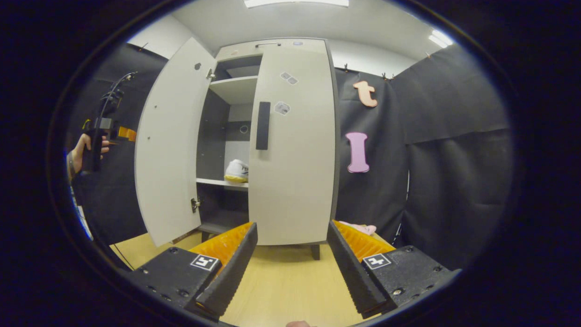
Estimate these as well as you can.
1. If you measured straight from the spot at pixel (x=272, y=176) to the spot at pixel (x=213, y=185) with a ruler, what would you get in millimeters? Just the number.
341
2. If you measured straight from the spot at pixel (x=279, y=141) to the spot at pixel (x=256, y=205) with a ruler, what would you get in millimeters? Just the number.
226
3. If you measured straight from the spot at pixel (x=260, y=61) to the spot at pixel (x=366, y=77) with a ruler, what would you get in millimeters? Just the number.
1008
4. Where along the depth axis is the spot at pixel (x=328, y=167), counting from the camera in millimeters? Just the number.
436
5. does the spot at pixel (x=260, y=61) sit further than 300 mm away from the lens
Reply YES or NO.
YES.
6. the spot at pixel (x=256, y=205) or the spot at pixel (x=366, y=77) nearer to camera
spot at pixel (x=256, y=205)
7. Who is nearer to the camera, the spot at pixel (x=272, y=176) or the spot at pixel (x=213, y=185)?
spot at pixel (x=272, y=176)
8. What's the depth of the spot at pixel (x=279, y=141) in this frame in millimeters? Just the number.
430
